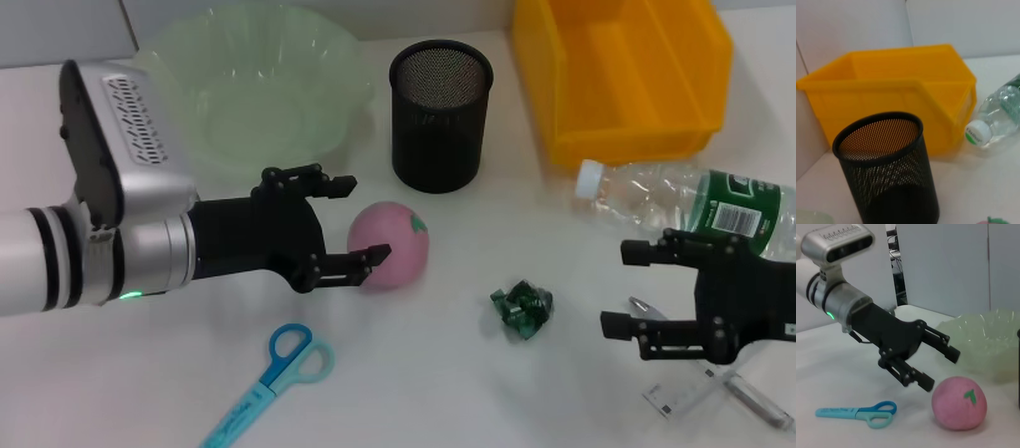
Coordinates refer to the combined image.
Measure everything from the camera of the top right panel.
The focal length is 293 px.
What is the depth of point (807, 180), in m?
0.396
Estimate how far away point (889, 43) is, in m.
0.666
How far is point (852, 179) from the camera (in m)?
0.245
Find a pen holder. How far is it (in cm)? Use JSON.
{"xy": [887, 170], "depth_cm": 23.6}
